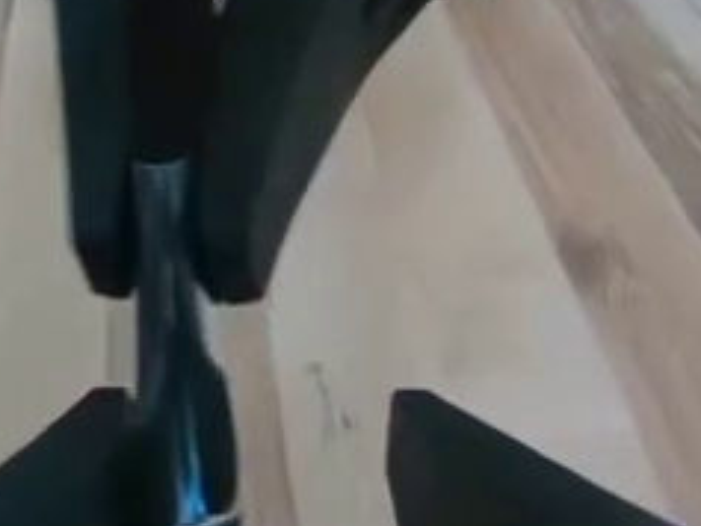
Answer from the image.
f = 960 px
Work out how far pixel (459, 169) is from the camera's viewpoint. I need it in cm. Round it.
About 33 centimeters
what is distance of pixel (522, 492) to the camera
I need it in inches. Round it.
About 3 inches
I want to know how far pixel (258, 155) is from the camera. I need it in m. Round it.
About 0.08 meters
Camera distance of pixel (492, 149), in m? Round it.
About 0.34 meters
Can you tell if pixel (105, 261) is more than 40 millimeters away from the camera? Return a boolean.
True
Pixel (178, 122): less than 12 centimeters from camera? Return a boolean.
True
